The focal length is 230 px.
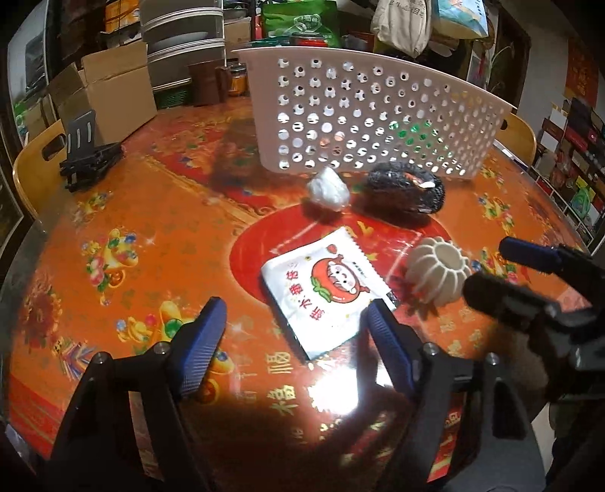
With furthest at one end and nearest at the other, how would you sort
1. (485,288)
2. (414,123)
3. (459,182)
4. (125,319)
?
(459,182)
(414,123)
(125,319)
(485,288)

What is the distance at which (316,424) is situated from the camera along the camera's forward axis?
0.289 ft

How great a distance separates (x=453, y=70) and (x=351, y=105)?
3.950ft

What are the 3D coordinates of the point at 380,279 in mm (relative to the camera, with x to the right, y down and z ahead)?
(51, 24, 134)

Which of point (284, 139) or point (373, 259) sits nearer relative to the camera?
point (373, 259)

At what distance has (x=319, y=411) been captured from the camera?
93 mm

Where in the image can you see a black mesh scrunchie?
(407, 185)

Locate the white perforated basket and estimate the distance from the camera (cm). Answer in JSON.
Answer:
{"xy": [371, 113], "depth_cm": 16.0}

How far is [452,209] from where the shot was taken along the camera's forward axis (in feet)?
0.655

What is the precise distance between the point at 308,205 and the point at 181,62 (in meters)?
0.558

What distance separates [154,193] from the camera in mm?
212

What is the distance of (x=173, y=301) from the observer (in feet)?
0.431

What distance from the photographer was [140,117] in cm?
37.0

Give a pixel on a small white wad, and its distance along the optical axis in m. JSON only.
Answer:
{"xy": [328, 188], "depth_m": 0.170}

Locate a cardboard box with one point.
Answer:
(114, 91)

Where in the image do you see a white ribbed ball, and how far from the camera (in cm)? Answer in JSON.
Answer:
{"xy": [441, 270], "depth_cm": 10.9}

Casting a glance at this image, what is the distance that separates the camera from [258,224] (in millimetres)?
180

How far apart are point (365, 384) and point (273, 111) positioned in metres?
0.193

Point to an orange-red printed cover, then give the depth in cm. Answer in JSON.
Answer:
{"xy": [151, 227], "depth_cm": 17.7}

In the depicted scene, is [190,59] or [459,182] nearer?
[459,182]

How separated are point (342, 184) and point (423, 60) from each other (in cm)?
111.1

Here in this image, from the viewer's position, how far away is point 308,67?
0.432 ft

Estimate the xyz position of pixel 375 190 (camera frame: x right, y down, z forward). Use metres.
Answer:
(0.062, -0.038, 0.171)
